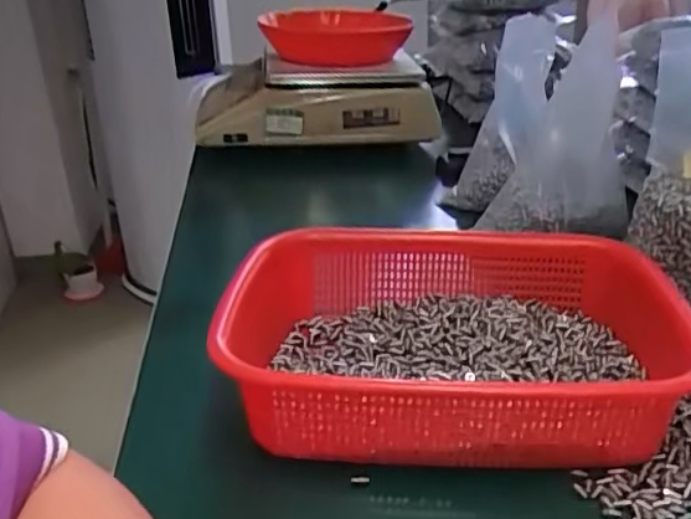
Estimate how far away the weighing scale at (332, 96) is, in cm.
110.1
